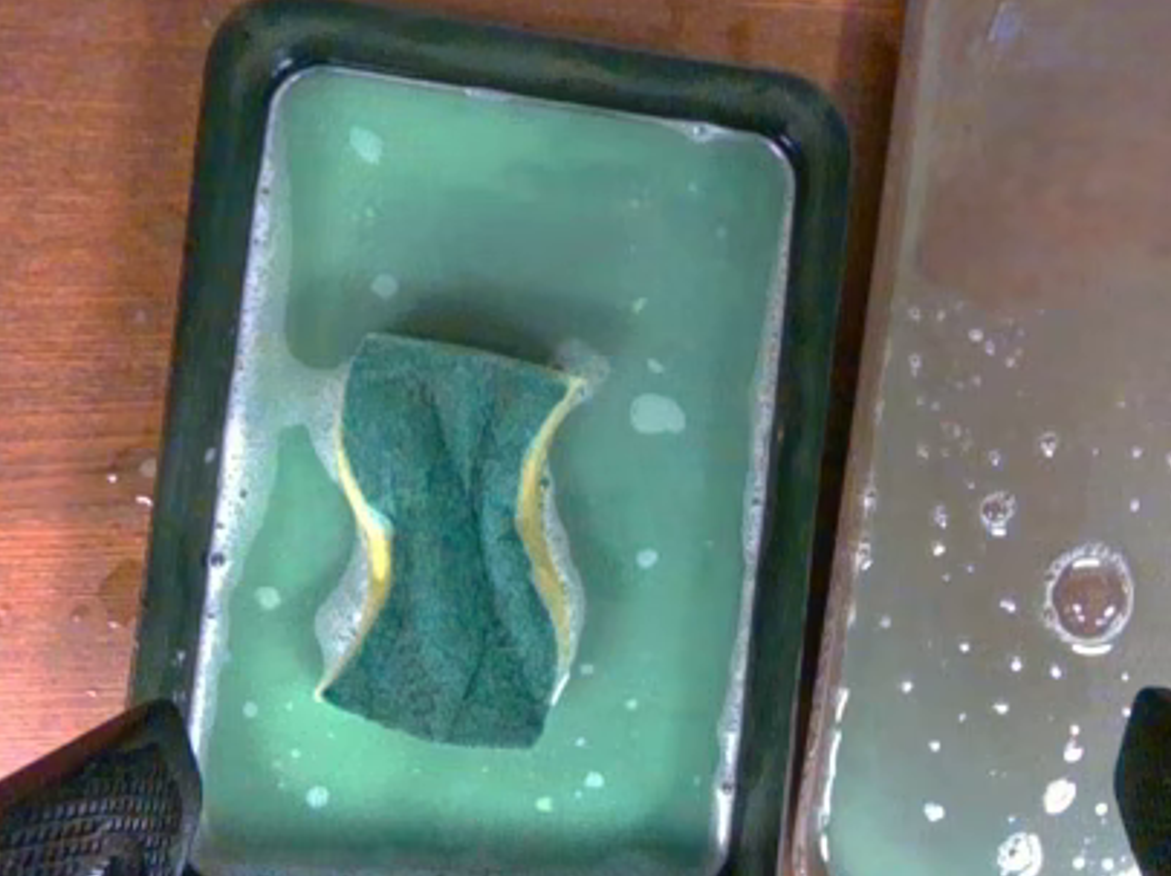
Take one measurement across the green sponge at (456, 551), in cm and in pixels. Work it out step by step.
Physical size ≈ 11.3 cm
Opposite edges: (442, 740), (472, 350)
Size in pixels = √((472 - 442)² + (740 - 350)²) = 391 px
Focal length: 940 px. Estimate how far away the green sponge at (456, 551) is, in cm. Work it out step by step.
Distance from the camera = focal length · physical size / size in pixels = 940 · 11.3 / 391 = 27.2 cm
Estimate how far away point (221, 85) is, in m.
0.277
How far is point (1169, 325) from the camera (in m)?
0.346
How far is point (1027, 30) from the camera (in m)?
0.343
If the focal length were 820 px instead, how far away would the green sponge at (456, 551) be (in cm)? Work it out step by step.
Distance from the camera = focal length · physical size / size in pixels = 820 · 11.3 / 391 = 23.7 cm
